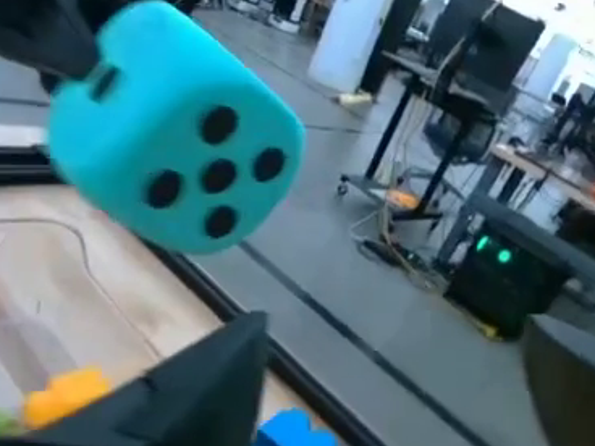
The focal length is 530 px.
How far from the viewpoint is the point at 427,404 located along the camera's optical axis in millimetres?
2163

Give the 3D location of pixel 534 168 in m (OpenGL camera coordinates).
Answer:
(1.328, 0.304, -2.847)

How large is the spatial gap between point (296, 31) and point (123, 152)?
6123mm

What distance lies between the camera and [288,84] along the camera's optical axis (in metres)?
5.778

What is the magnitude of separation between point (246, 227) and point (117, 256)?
0.471 meters

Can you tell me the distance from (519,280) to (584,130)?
1.120 m

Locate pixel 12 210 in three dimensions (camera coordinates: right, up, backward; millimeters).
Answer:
(-344, 14, -673)

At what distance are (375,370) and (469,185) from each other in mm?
2181

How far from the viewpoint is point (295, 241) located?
9.940 feet

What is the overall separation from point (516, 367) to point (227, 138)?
2.862m

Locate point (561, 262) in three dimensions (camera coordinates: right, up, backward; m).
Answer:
(1.408, -0.210, -2.673)

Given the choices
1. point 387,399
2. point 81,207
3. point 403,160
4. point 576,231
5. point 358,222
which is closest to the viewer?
point 81,207

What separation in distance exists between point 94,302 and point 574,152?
321.1 cm

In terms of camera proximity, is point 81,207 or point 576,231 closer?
point 81,207

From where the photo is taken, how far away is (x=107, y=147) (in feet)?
0.704

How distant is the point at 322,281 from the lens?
2758mm

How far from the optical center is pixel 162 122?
207mm

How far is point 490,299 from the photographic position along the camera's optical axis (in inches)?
115.59

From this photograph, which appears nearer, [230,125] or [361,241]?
[230,125]

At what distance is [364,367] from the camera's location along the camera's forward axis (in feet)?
7.344

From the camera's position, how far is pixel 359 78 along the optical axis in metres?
5.442

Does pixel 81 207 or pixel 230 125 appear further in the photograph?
pixel 81 207

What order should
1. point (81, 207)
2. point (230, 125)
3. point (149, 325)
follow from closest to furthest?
point (230, 125) → point (149, 325) → point (81, 207)
